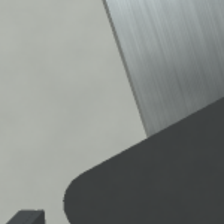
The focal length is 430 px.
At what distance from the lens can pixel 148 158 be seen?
190 mm

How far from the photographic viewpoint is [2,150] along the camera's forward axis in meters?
0.89

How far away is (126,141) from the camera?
0.83 m

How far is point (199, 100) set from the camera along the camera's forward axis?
0.598ft

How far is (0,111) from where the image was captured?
2.887ft
